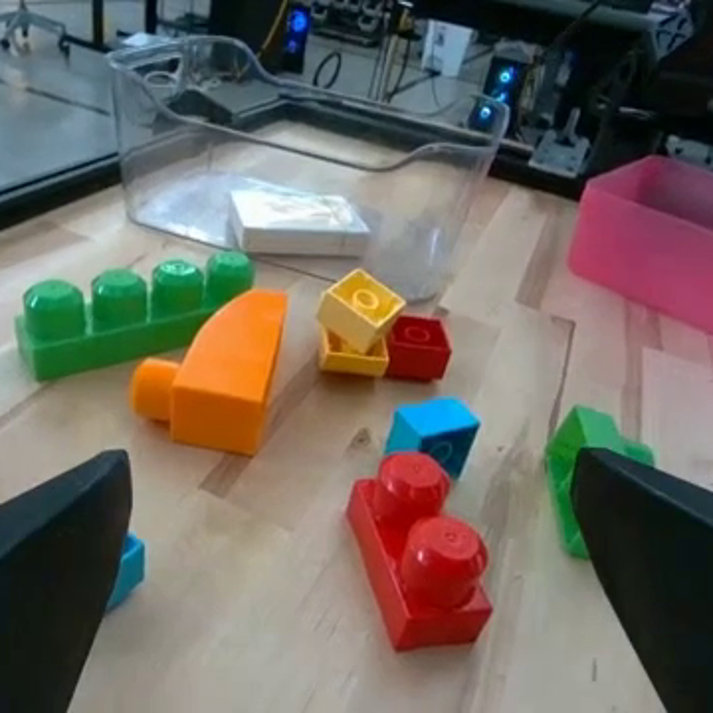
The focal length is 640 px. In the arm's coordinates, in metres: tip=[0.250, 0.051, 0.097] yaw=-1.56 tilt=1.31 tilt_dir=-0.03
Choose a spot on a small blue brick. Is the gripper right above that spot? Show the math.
Small blue brick: pixel (434, 424)
Where the gripper would land: below the image
Offset right in the image ≈ 0.058 m
Offset up in the image ≈ 0.123 m
Image right, in the arm's axes = (cos(yaw), sin(yaw)) = (cos(-1.56), sin(-1.56)) = (0.011, -1.000)
Image up, in the arm's axes = (-sin(yaw), cos(yaw)) = (1.000, 0.011)
Move = offset right × image right + offset up × image up = 0.058 × (0.011, -1.000) + 0.123 × (1.000, 0.011) = (0.124, -0.057) m
Target = tip + move = (0.250, 0.051) + (0.124, -0.057) = (0.374, -0.006) m
Length of the move = √(0.124² + (-0.057)²) = 0.136 m
Lined up (within 0.02 m)? 0.136 ≥ 0.02, so no
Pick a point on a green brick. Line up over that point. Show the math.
Green brick: pixel (139, 319)
Where the gripper would land: below the image
Offset right in the image ≈ -0.077 m
Offset up in the image ≈ 0.194 m
Image right, in the arm's axes = (cos(yaw), sin(yaw)) = (cos(-1.56), sin(-1.56)) = (0.011, -1.000)
Image up, in the arm's axes = (-sin(yaw), cos(yaw)) = (1.000, 0.011)
Move = offset right × image right + offset up × image up = -0.077 × (0.011, -1.000) + 0.194 × (1.000, 0.011) = (0.193, 0.079) m
Target = tip + move = (0.250, 0.051) + (0.193, 0.079) = (0.443, 0.130) m
Length of the move = √(0.193² + 0.079²) = 0.209 m
Lined up already (within 0.02 m)? 0.209 ≥ 0.02, so no
